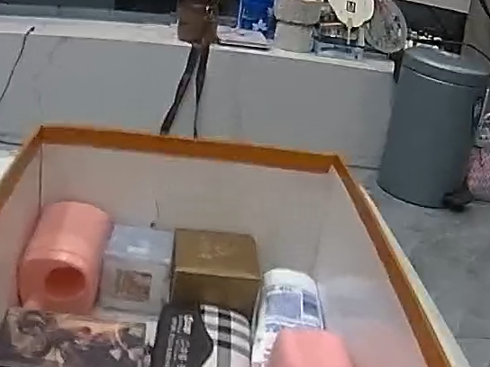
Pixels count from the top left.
If you cut the picture in two and binned the half with the part of the grey bin at (x=437, y=123), which half, right or left, did you bin? Return JSON.
=> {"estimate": "right"}
To crop this photo so the plaid packet at (x=203, y=357) stays in but the pink roll is cut off, which side should I trim from, right or left? Return JSON.
=> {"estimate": "left"}
If a horizontal line swept up the image from its bottom edge, which would it touch first, the pink roll or the plaid packet at (x=203, y=357)? Return JSON.
=> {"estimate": "the plaid packet"}
If a reach ended at the plaid packet at (x=203, y=357) instead of the pink roll, which way must the arm go to fix it, left or right? Return JSON.
=> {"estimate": "left"}
